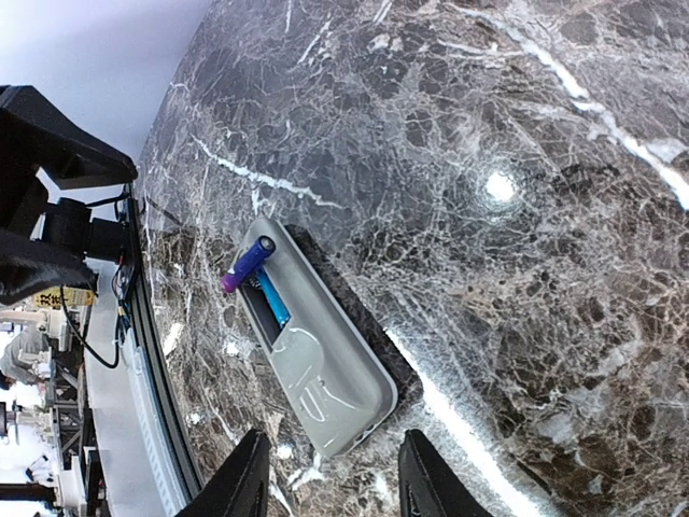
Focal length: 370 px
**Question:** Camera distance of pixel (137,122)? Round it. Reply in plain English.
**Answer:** That's 58 cm.

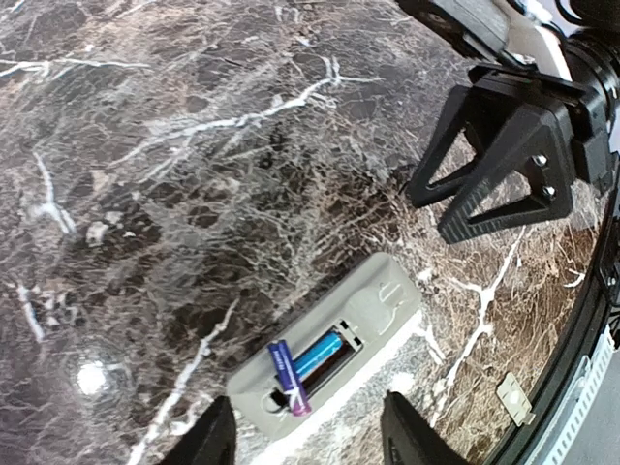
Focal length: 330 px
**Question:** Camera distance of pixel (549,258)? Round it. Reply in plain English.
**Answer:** That's 28 cm.

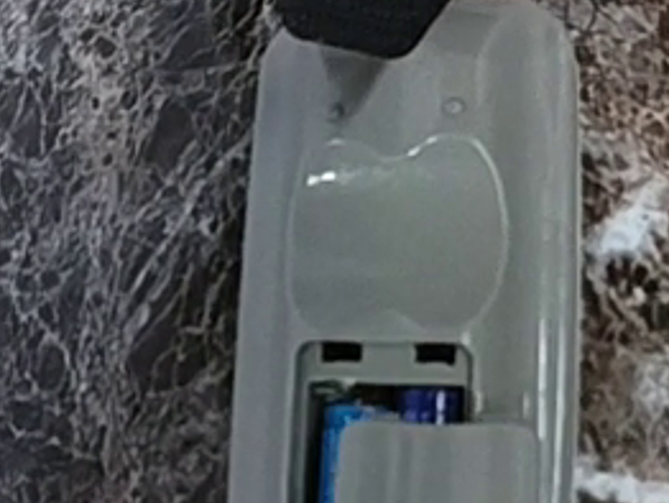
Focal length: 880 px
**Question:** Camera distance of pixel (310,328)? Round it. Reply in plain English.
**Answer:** That's 12 cm.

